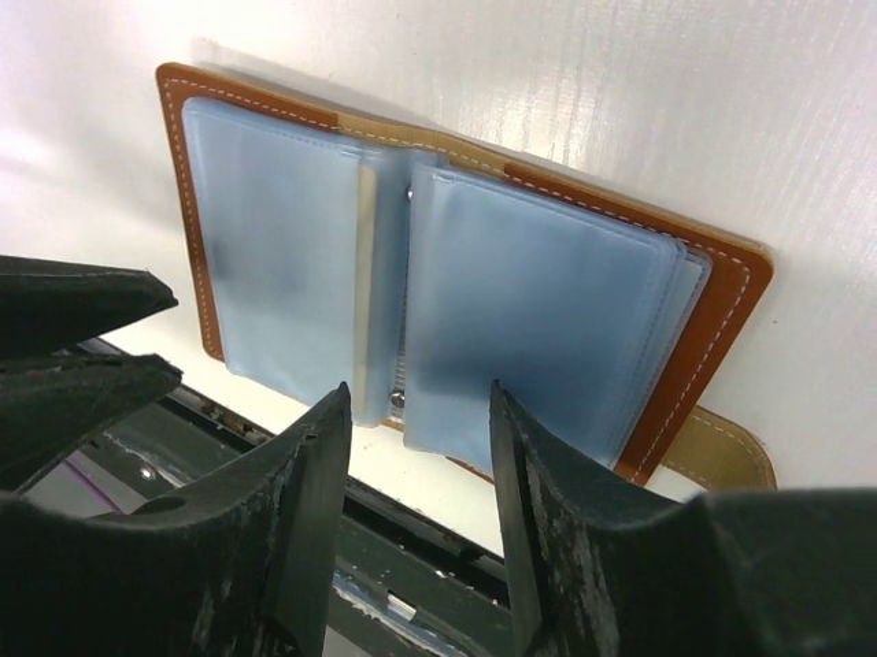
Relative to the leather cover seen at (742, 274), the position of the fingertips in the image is lower.
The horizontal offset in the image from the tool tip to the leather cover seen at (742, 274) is 6.5cm right.
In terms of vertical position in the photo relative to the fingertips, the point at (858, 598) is further down.
